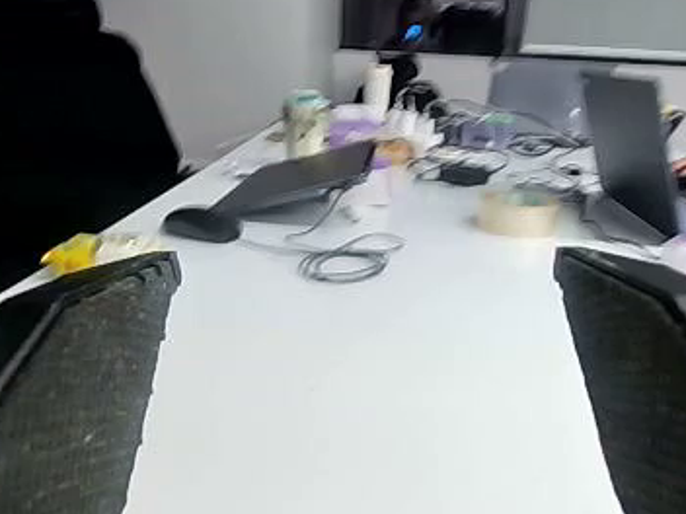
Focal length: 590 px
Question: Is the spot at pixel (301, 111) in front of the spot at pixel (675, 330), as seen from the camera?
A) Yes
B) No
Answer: B

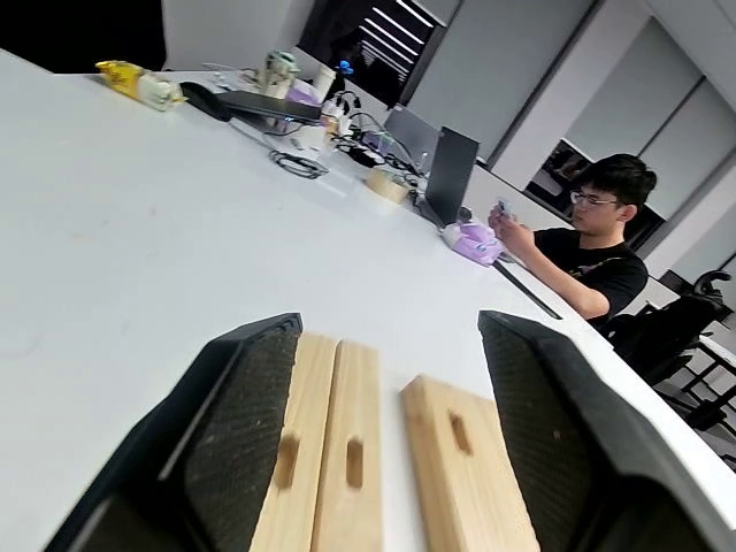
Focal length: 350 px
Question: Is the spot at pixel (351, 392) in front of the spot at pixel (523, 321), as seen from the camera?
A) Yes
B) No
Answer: B

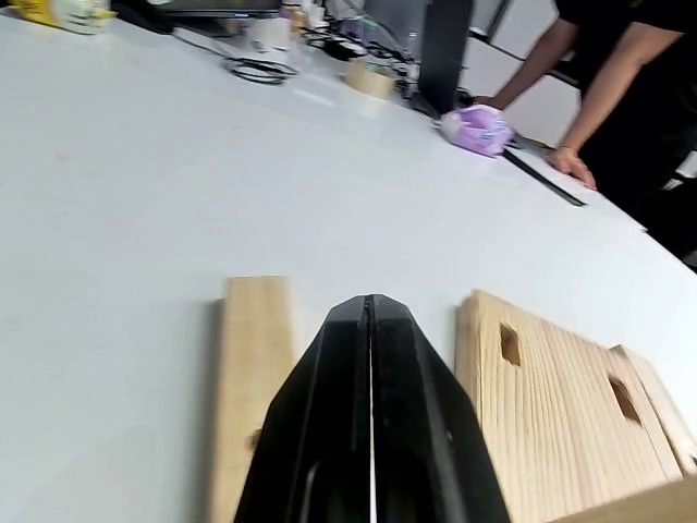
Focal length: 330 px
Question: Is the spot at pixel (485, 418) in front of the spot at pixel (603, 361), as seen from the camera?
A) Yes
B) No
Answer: A

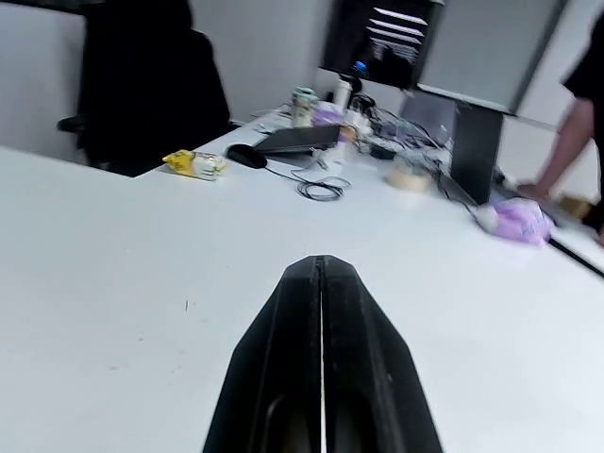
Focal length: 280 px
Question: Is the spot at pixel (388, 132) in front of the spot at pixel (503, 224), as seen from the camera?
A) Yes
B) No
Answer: B

